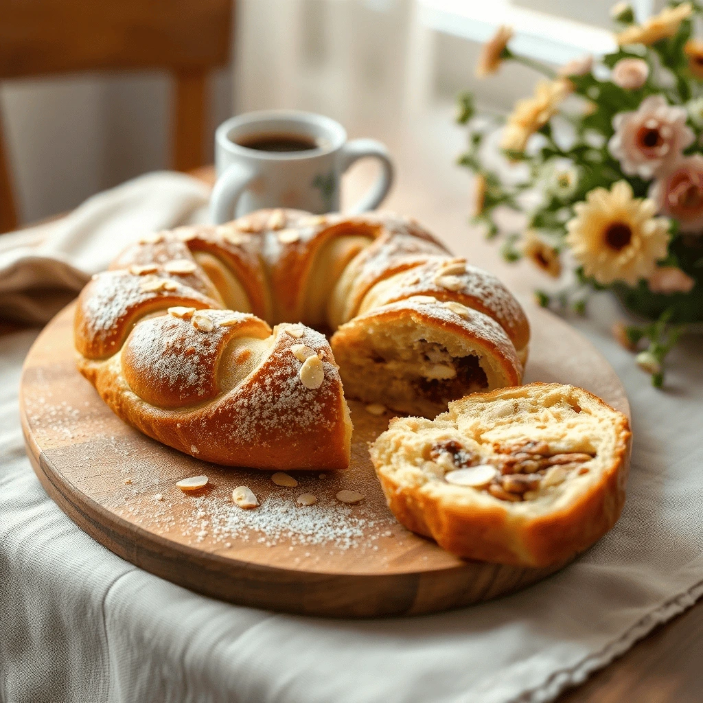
- Pick the farther one: the round wooden serving board seen at [277, 528] or the coffee mug seen at [289, 165].
- the coffee mug
- Not the length, the width: how wide is the sliced almond seen at [471, 476]?
- roughly 1.0 centimetres
- Which one's longer overall, the sliced almond seen at [471, 476] or the coffee mug seen at [289, 165]?
- the coffee mug
- I'd like the real length of the pastry slice seen at [510, 474], please.
- roughly 11.7 centimetres
